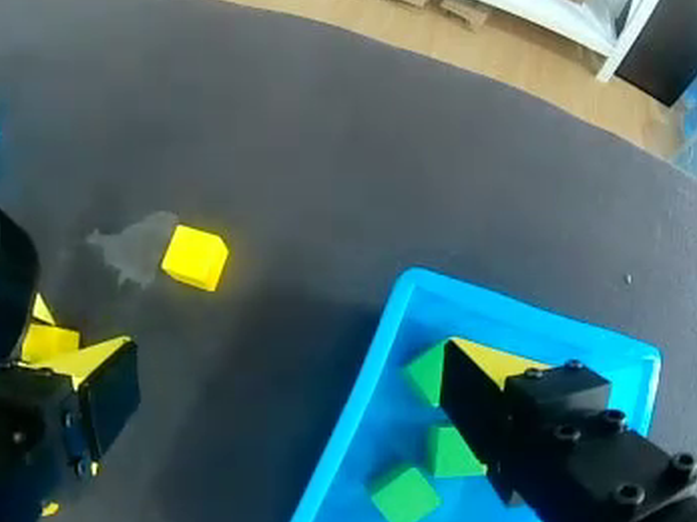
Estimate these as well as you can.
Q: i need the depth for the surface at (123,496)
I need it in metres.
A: 0.223 m
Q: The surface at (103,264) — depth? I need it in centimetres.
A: 27.1 cm
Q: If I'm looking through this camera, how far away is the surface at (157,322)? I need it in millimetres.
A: 262 mm
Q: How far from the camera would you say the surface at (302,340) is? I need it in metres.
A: 0.264 m
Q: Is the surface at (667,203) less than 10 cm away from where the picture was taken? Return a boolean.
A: false
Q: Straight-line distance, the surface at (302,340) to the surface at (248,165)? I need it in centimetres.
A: 13.3 cm
